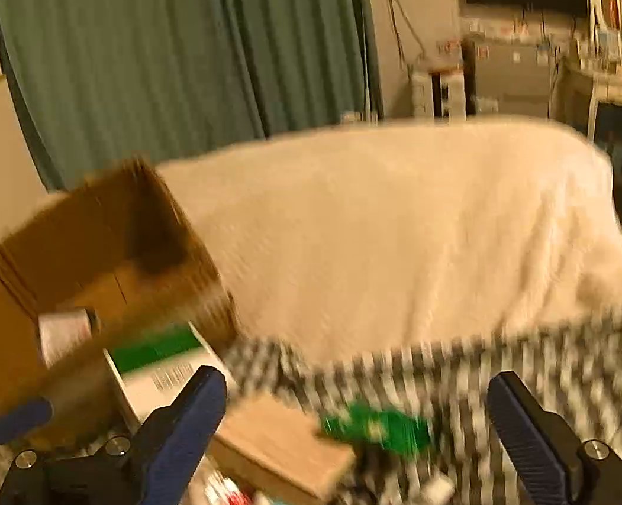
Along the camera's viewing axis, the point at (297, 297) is 408 mm out.
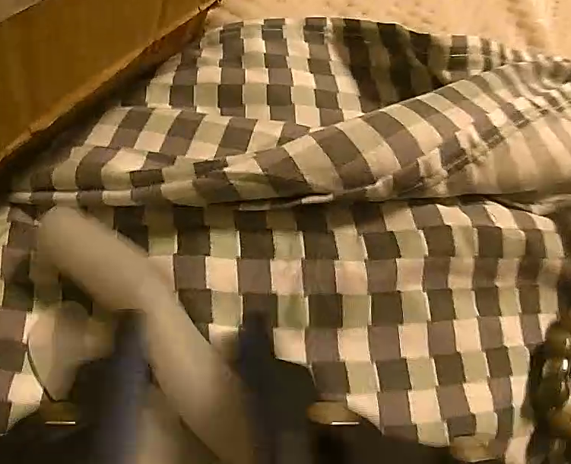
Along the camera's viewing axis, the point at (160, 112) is 163 mm out.
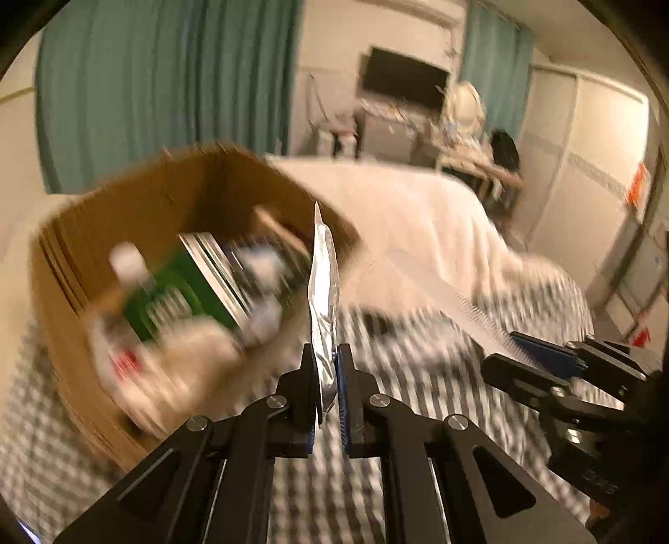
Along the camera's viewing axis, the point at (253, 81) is 1542 mm out.
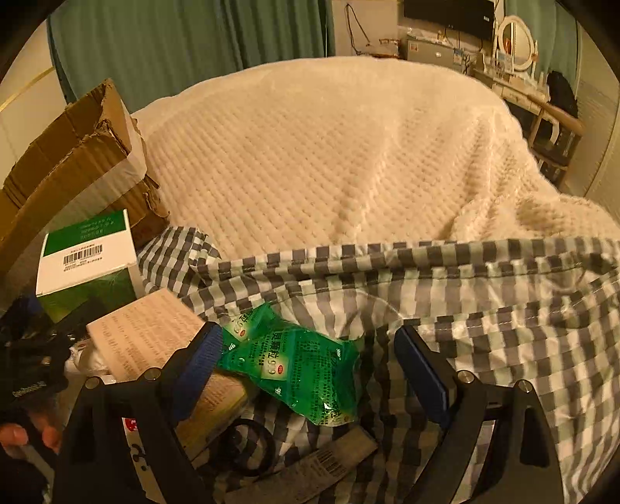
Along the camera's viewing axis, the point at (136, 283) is 138 mm out.
